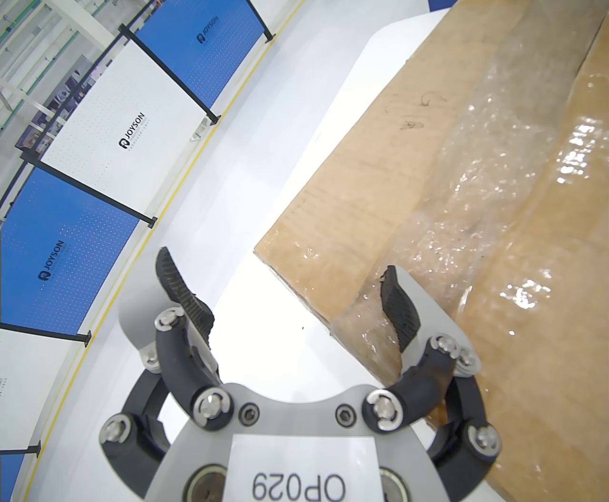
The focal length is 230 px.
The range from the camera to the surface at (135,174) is 7.3 ft.
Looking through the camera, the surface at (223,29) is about 7.8 ft away.
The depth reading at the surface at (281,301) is 1.1 ft.
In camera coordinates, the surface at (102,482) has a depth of 4.2 ft.
